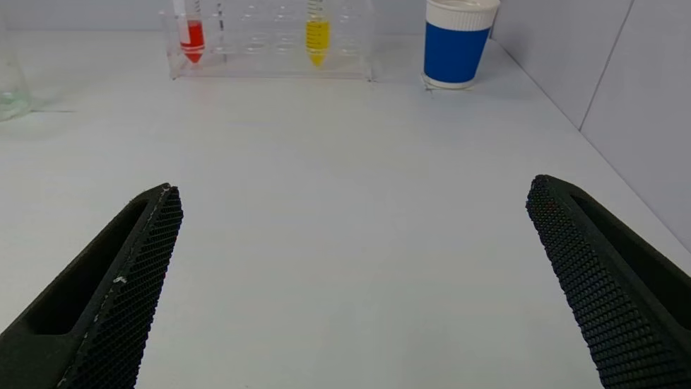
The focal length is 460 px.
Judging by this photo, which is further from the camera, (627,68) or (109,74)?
(109,74)

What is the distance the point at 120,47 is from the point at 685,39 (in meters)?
0.617

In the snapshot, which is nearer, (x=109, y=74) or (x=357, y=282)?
(x=357, y=282)

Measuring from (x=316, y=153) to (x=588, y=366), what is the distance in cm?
26.3

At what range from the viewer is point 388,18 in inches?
26.86

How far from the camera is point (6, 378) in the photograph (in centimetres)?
6.4

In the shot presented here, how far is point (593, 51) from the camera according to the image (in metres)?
0.455

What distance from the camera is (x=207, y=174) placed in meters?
0.381

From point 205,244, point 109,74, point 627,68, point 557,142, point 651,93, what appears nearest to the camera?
point 205,244

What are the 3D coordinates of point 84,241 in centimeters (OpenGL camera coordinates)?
(-18.2, -3.3, -30.8)

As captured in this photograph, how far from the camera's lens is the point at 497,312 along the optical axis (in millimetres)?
279

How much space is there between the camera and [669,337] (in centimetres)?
7.6

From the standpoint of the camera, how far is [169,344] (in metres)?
0.246

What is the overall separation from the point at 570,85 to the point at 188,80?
1.376 feet

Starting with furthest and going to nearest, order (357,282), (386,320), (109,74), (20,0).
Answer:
1. (20,0)
2. (109,74)
3. (357,282)
4. (386,320)

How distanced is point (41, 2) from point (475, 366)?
741mm

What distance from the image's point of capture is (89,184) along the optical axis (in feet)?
1.187

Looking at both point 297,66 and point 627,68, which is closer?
point 627,68

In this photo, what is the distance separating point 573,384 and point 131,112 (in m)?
0.445

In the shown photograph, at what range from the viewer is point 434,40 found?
0.512 m

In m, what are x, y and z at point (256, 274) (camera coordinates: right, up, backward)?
(-0.058, -0.052, -0.292)

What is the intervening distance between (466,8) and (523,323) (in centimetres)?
33.6

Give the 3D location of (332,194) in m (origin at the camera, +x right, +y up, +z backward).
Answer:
(-0.011, 0.000, -0.367)
